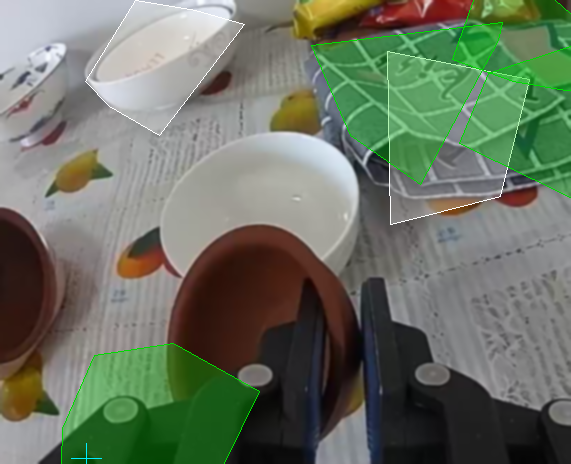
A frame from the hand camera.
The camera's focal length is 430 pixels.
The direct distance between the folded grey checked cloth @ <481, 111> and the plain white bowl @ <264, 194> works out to 174 millimetres.
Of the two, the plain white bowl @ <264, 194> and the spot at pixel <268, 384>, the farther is the plain white bowl @ <264, 194>.
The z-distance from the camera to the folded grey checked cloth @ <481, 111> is 295 millimetres.
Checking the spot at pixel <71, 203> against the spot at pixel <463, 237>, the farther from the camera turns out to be the spot at pixel <71, 203>.
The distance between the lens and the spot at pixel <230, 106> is 420 millimetres.
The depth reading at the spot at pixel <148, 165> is 411 millimetres.
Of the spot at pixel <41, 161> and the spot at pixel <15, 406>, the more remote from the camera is the spot at pixel <41, 161>.
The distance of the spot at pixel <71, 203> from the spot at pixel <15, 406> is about 212 millimetres.
